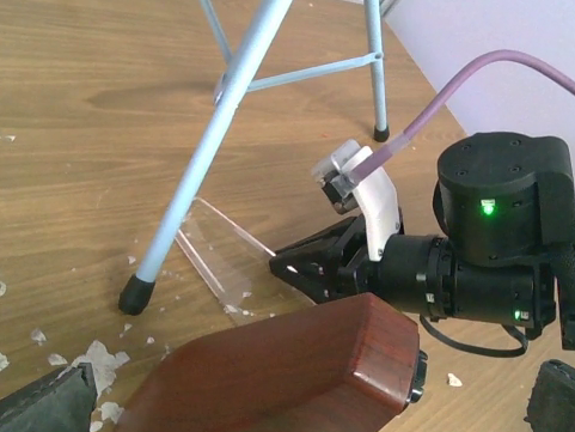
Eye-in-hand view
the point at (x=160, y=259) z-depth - 13in
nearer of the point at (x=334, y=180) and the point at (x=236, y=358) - The point at (x=236, y=358)
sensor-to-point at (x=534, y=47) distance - 27in
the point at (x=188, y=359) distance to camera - 10in
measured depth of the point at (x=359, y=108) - 25in
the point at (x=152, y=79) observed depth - 18in
